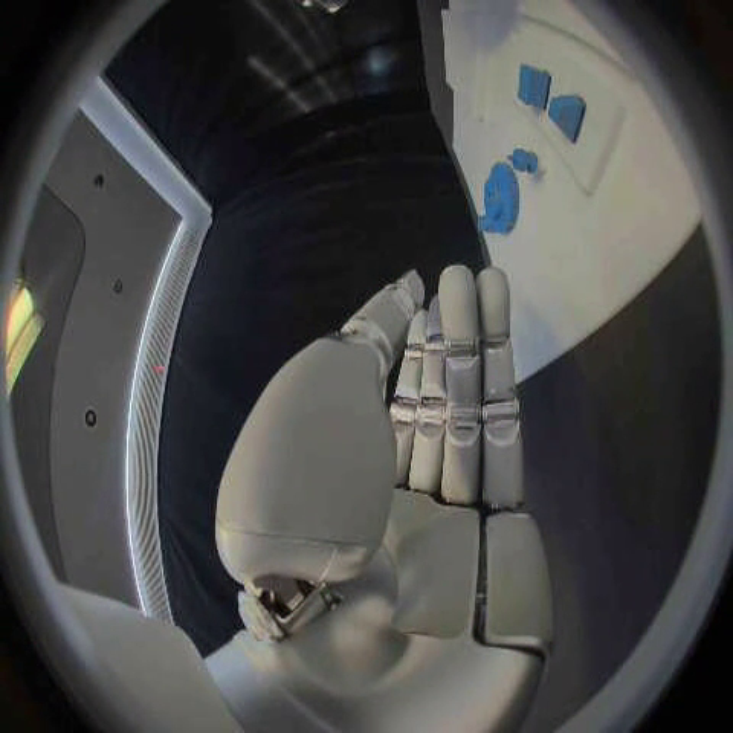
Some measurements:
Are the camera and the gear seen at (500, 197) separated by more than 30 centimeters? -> No.
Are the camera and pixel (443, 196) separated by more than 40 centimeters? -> Yes.
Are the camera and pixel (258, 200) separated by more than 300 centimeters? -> No.
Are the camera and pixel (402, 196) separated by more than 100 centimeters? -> No.
